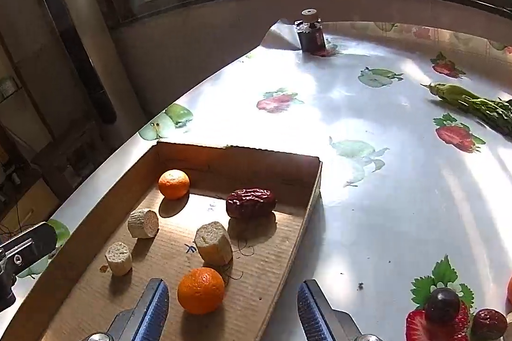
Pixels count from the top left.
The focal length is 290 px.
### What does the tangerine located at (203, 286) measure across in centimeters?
3.4 centimeters.

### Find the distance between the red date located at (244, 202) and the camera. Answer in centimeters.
24.8 centimeters.

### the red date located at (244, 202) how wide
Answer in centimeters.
2.6 centimeters.

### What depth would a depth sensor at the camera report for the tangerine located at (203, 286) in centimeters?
19.6 centimeters.

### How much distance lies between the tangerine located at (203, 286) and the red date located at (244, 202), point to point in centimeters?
8.6 centimeters.

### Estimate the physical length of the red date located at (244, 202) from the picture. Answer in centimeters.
4.4 centimeters.

